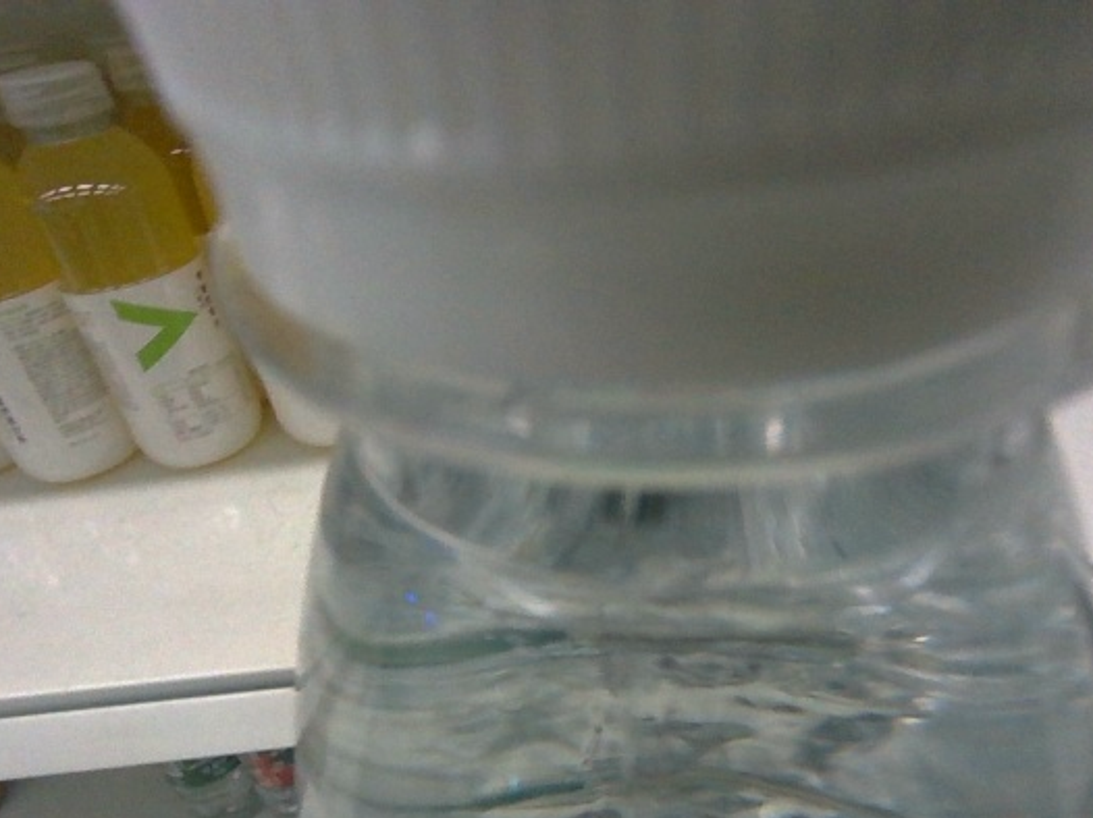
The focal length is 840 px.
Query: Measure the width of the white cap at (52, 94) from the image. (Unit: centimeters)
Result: 2.4 cm
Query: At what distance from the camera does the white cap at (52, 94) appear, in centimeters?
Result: 34.5 cm
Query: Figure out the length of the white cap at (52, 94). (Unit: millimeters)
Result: 40 mm
